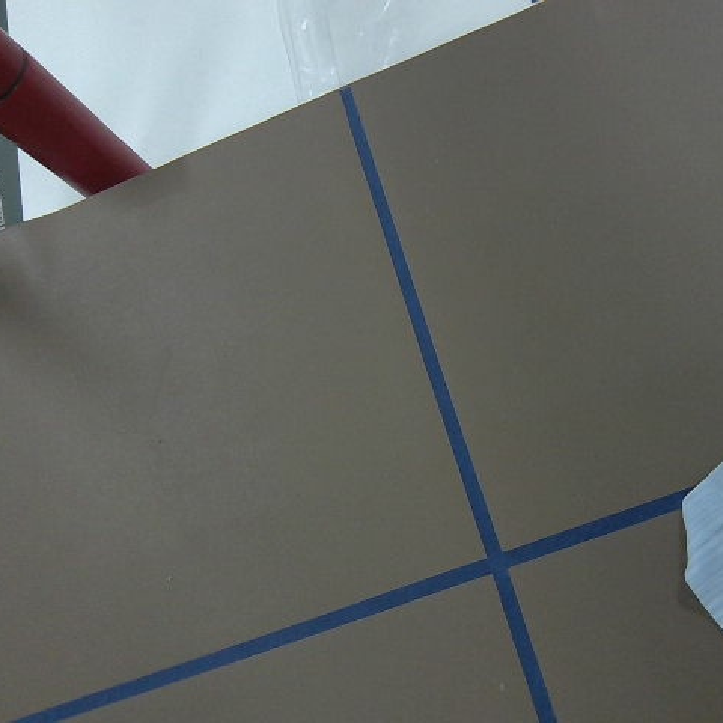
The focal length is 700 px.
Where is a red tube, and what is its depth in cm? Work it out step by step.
Pixel: (17, 97)
Edge pixels: (17, 144), (66, 91)
Span in the image = √((66 − 17)² + (144 − 91)²) = 72 px
True span ≈ 5.9 cm
Depth = focal length × true span ÷ span in the image = 700 × 5.9 ÷ 72 = 57.4 cm
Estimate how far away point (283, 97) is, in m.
0.725
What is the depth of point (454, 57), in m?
0.566
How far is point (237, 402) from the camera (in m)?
0.513
